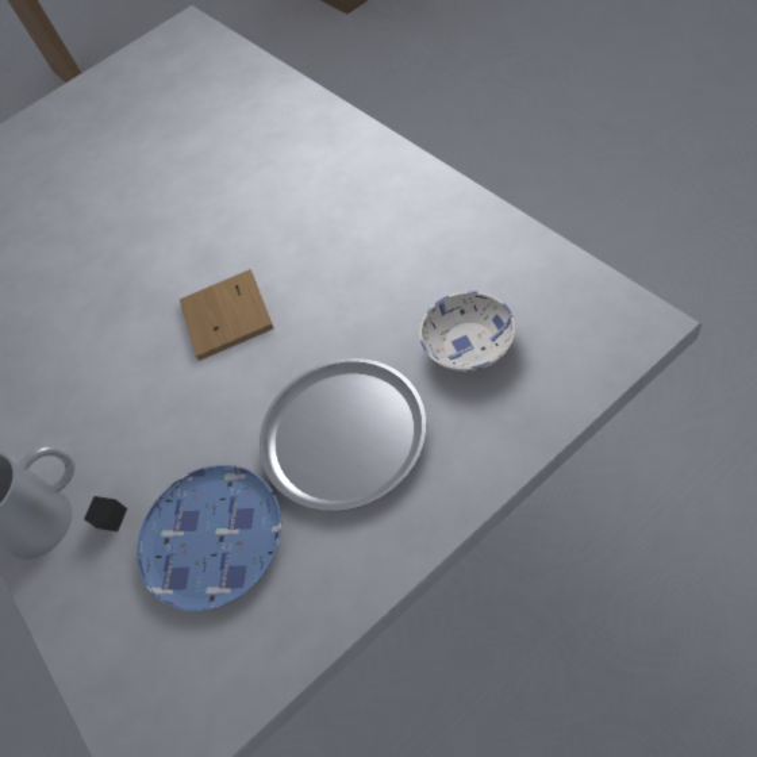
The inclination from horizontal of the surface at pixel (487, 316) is 40°.
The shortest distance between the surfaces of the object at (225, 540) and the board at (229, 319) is 5.8 inches.
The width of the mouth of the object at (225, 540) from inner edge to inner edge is 5.8 inches.
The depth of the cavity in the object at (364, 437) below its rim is 0.4 inches.
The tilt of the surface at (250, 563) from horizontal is 1°.
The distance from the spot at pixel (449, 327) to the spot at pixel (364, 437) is 6.2 inches.
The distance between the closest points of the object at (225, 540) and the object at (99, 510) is 1.2 inches.
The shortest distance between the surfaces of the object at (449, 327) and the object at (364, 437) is 1.3 inches.
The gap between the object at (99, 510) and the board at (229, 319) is 7.4 inches.
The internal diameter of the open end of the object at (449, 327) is 3.8 inches.
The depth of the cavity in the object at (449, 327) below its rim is 1.0 inches.
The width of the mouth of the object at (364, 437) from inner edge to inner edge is 6.6 inches.
